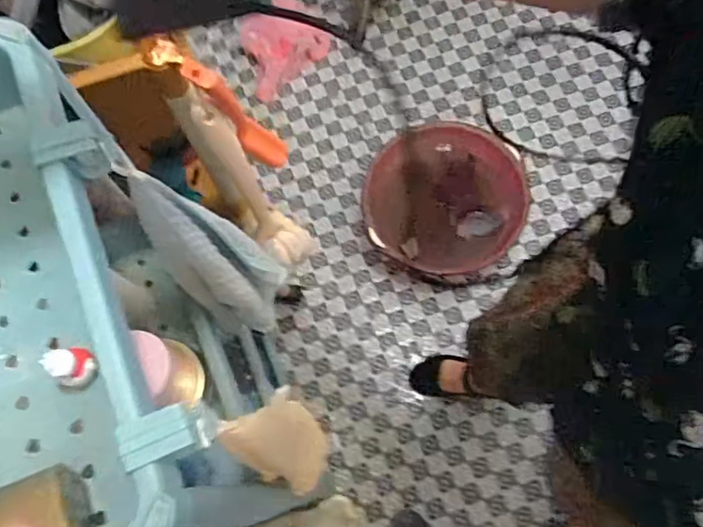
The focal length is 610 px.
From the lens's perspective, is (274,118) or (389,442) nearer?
(389,442)

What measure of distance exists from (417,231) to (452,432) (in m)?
0.439

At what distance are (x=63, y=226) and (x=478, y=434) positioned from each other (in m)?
1.031

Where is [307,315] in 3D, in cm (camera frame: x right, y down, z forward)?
(-9.6, 11.3, 132.6)

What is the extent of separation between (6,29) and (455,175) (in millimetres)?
1106

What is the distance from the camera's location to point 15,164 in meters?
0.449

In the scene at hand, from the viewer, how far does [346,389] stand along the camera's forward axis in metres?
1.271

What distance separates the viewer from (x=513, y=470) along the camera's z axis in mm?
1207

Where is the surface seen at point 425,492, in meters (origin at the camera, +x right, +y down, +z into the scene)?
(0.145, 0.448, 1.199)

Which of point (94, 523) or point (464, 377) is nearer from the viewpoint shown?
point (94, 523)

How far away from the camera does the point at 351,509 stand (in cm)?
118.5

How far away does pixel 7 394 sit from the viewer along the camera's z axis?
39.5cm

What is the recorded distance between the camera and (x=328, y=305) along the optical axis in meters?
1.333

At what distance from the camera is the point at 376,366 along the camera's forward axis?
128.6cm

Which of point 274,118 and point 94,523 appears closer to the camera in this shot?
point 94,523

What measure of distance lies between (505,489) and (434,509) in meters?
0.145

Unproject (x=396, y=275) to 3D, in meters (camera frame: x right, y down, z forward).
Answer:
(0.100, 0.026, 1.352)

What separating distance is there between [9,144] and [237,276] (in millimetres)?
218

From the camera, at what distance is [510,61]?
0.406 m

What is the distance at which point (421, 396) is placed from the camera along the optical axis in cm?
126.1

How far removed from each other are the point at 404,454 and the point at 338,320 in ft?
1.004

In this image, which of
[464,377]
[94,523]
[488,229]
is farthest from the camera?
[488,229]

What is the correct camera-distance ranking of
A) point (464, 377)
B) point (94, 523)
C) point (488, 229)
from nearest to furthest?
point (94, 523)
point (464, 377)
point (488, 229)
